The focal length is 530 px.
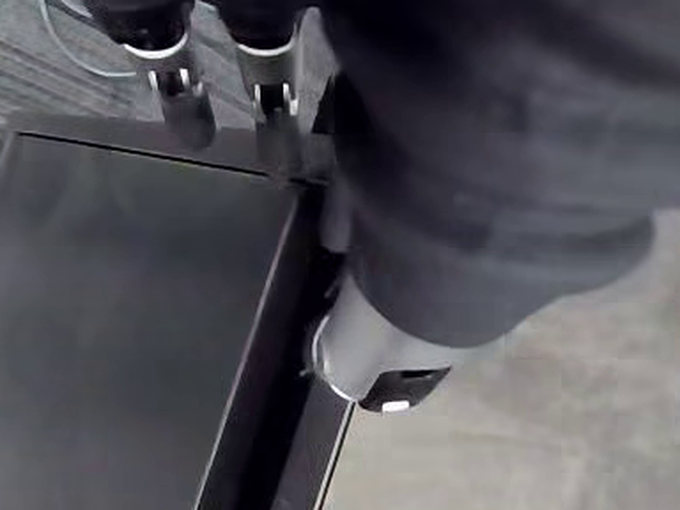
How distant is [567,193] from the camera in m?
0.06

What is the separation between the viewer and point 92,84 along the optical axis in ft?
2.00

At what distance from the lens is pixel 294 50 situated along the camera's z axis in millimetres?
124

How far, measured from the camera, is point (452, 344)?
82 millimetres

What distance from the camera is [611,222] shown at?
0.06 metres

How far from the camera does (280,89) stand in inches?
5.56

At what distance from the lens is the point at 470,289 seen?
0.07 m

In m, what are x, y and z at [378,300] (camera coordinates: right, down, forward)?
(0.006, 0.007, 0.082)

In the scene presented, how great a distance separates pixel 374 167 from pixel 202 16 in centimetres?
67.9

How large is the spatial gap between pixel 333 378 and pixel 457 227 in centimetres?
6.7

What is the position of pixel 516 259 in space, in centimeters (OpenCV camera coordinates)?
(2.2, 0.1, 6.6)

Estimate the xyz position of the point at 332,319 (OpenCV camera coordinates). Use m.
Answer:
(-0.002, 0.014, 0.113)

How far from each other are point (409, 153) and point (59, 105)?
63.9 centimetres

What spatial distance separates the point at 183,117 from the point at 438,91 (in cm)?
12.4

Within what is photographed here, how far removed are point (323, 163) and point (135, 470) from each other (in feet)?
0.38

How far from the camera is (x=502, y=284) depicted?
0.225 ft

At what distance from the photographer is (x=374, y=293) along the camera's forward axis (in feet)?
0.27
